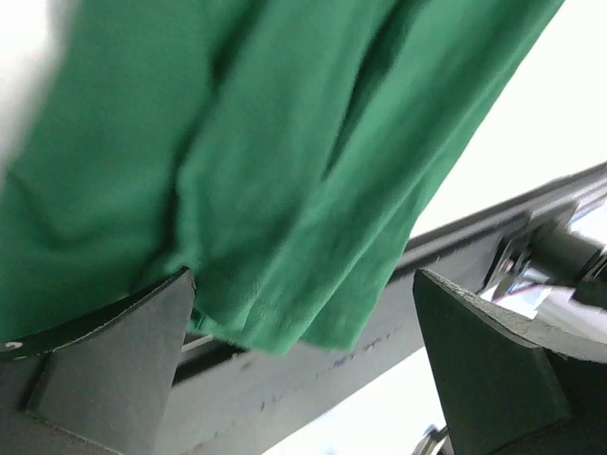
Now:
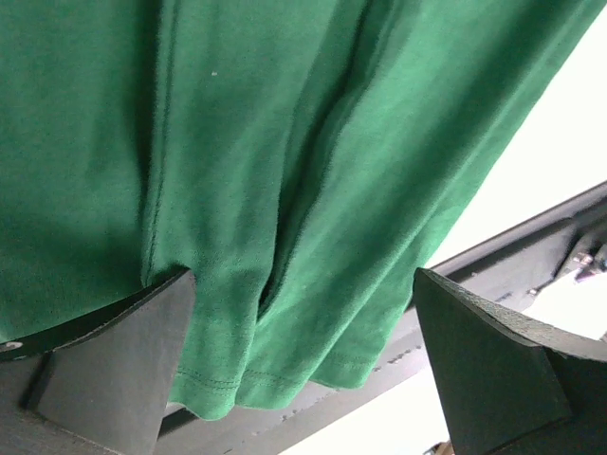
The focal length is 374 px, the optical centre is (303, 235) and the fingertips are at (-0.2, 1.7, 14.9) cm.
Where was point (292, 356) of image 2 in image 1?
[304, 286]
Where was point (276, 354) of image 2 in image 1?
[288, 282]
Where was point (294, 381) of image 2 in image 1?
[302, 316]
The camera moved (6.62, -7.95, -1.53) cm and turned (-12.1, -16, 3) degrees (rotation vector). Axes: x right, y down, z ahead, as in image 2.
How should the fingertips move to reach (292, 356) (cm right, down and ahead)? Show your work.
In image 1: (304, 286)
Lens distortion: small
Without the rotation = (304, 286) rotated by (12.1, 16, -3) degrees = (412, 204)
Shift in y = 204 - 356 = -152 px
Pixels from centre = 204 - 235 = -31 px
Depth = (focal length * move down - pixels from centre * move ahead) / shift = (374 * (-7.95) - (-31) * (-1.53)) / (-152) = (-2973.3 - 47.43) / (-152) = -3020.73 / (-152) = 19.9 cm
Right of the camera = (x - centre x) * depth / focal length = (292 - 303) * 19.9 / 374 = -0.6 cm
Down from the camera = (y - centre y) * depth / focal length = (356 - 235) * 19.9 / 374 = 6.4 cm
From the fingertips = (right, down, depth) - fingertips = (-0.6, 6.4, 19.9) - (-0.2, 1.7, 14.9) = (-0.4, 4.7, 5.0) cm
Between the fingers? no
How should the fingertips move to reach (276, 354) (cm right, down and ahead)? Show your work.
In image 1: (288, 282)
Lens distortion: small
Without the rotation = (288, 282) rotated by (12.1, 16, -3) degrees = (395, 200)
Shift in y = 200 - 354 = -154 px
Pixels from centre = 200 - 235 = -35 px
Depth = (focal length * move down - pixels from centre * move ahead) / shift = (374 * (-7.95) - (-35) * (-1.53)) / (-154) = (-2973.3 - 53.55) / (-154) = -3026.85 / (-154) = 19.7 cm
Right of the camera = (x - centre x) * depth / focal length = (276 - 303) * 19.7 / 374 = -1.4 cm
Down from the camera = (y - centre y) * depth / focal length = (354 - 235) * 19.7 / 374 = 6.3 cm
From the fingertips = (right, down, depth) - fingertips = (-1.4, 6.3, 19.7) - (-0.2, 1.7, 14.9) = (-1.2, 4.6, 4.8) cm
Between the fingers? no
